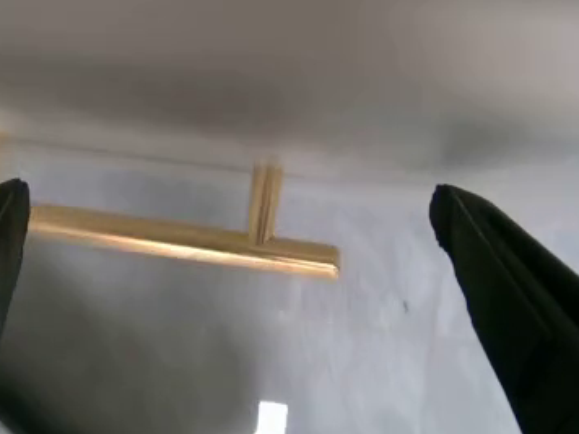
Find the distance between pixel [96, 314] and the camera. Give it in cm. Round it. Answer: The depth is 55 centimetres.
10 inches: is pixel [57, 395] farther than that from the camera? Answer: yes
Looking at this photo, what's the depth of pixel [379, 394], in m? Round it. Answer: 0.60 metres, roughly.
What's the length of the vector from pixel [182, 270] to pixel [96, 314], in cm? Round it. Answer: It's about 11 centimetres.
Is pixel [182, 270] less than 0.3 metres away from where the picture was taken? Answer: no
